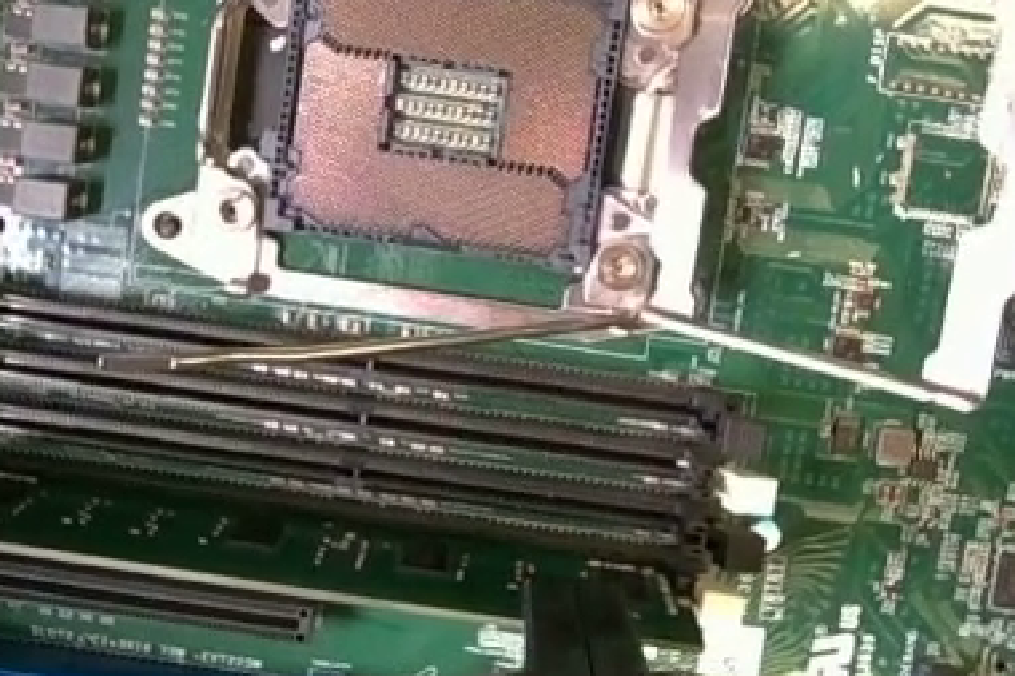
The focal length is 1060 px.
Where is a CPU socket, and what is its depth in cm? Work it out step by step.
Position in the image: (396, 100)
Opposite edges: (208, 75), (692, 142)
Size in the image = sqrt((692 - 208)^2 + (142 - 75)^2) = 489 px
Actual size: about 8.6 cm
Distance from the camera = focal length * actual size / size in the image = 1060 * 8.6 / 489 = 18.6 cm
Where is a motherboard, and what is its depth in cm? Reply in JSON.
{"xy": [52, 129], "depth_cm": 18.6}
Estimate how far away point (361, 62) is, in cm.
18.9
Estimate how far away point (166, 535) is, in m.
0.17
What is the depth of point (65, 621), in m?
0.20
